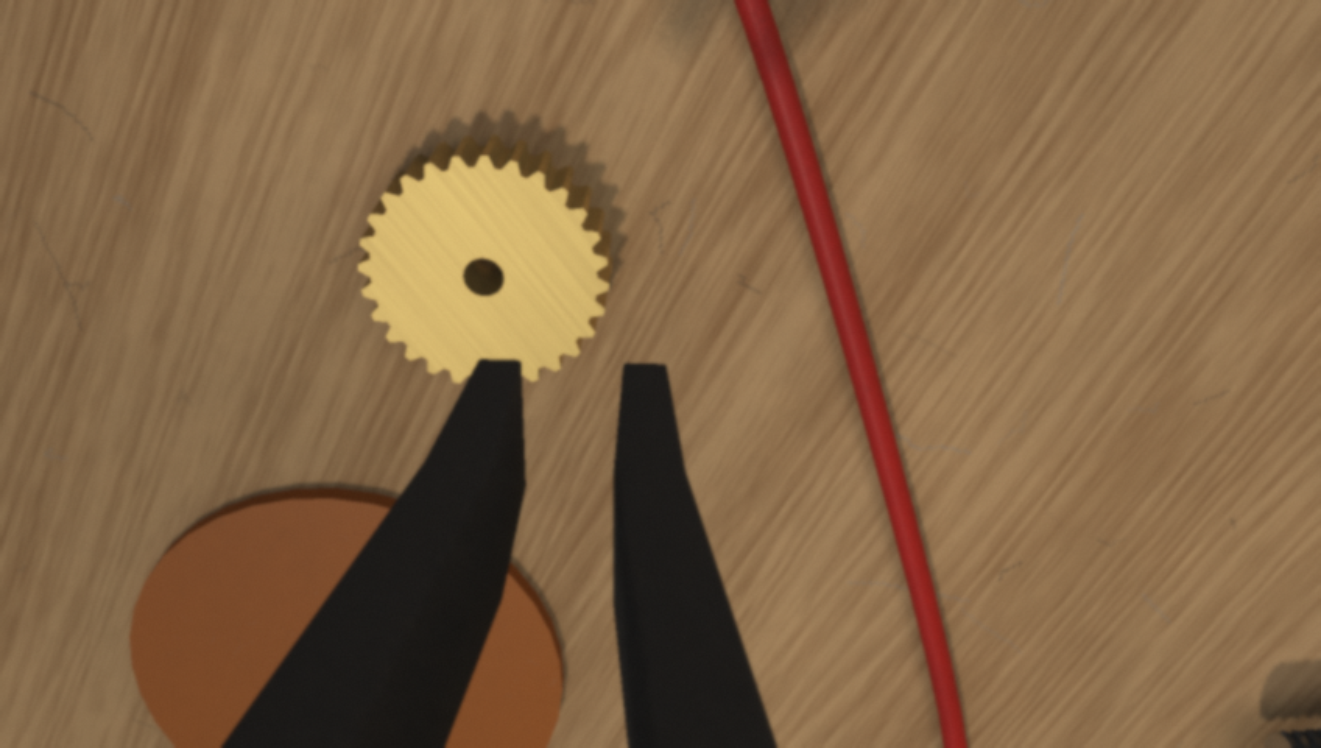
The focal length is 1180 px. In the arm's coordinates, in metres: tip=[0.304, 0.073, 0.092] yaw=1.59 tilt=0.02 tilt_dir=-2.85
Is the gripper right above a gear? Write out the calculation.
Gear: pixel (497, 225)
Going straight down, the gripper lands at: (615, 180)
Gap right in the picture ≈ -0.019 m
Gap up in the picture ≈ -0.005 m
Picture right, in the arm's axes = (cos(yaw), sin(yaw)) = (cos(1.59), sin(1.59)) = (-0.019, 1.000)
Picture up, in the arm's axes = (-sin(yaw), cos(yaw)) = (-1.000, -0.019)
Move = gap right · picture right + gap up · picture up = -0.019 · (-0.019, 1.000) + (-0.005) · (-1.000, -0.019) = (0.005, -0.019) m
New position = tip + move = (0.304, 0.073) + (0.005, -0.019) = (0.309, 0.054) m
Length of the move = √(0.005² + (-0.019)²) = 0.01965 m
Lined up (within 0.02 m)? 0.01965 < 0.02, so yes
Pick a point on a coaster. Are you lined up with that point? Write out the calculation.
Coaster: pixel (268, 596)
Going straight down, the gripper lands at: (615, 180)
Gap right in the picture ≈ -0.073 m
Gap up in the picture ≈ -0.092 m
Picture right, in the arm's axes = (cos(yaw), sin(yaw)) = (cos(1.59), sin(1.59)) = (-0.019, 1.000)
Picture up, in the arm's axes = (-sin(yaw), cos(yaw)) = (-1.000, -0.019)
Move = gap right · picture right + gap up · picture up = -0.073 · (-0.019, 1.000) + (-0.092) · (-1.000, -0.019) = (0.093, -0.071) m
New position = tip + move = (0.304, 0.073) + (0.093, -0.071) = (0.397, 0.002) m
Length of the move = √(0.093² + (-0.071)²) = 0.117 m
Lined up (within 0.02 m)? 0.117 ≥ 0.02, so no
